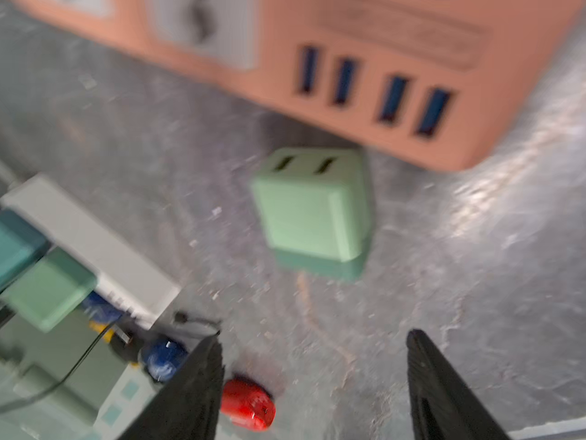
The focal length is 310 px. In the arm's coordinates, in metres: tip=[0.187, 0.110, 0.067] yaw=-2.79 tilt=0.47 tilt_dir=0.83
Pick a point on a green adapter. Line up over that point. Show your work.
Green adapter: at (314, 212)
Where the gripper would land: (351, 271)
Error right in the image: about -0.018 m
Error up in the image: about 0.020 m
Image right, in the arm's axes = (cos(yaw), sin(yaw)) = (cos(-2.79), sin(-2.79)) = (-0.939, -0.344)
Image up, in the arm's axes = (-sin(yaw), cos(yaw)) = (0.344, -0.939)
Move = error right * image right + error up * image up = -0.018 * (-0.939, -0.344) + 0.020 * (0.344, -0.939) = (0.024, -0.013) m
Goal = tip + move = (0.187, 0.110) + (0.024, -0.013) = (0.211, 0.097) m
Length of the move = sqrt(0.024^2 + (-0.013)^2) = 0.027 m
Already lined up (within 0.02 m)? 0.027 >= 0.02, so no
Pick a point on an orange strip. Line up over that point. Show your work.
Orange strip: at (354, 17)
Where the gripper would land: (351, 271)
Error right in the image: about -0.005 m
Error up in the image: about 0.084 m
Image right, in the arm's axes = (cos(yaw), sin(yaw)) = (cos(-2.79), sin(-2.79)) = (-0.939, -0.344)
Image up, in the arm's axes = (-sin(yaw), cos(yaw)) = (0.344, -0.939)
Move = error right * image right + error up * image up = -0.005 * (-0.939, -0.344) + 0.084 * (0.344, -0.939) = (0.034, -0.077) m
Goal = tip + move = (0.187, 0.110) + (0.034, -0.077) = (0.221, 0.033) m
Length of the move = sqrt(0.034^2 + (-0.077)^2) = 0.084 m
Already lined up (within 0.02 m)? 0.084 >= 0.02, so no
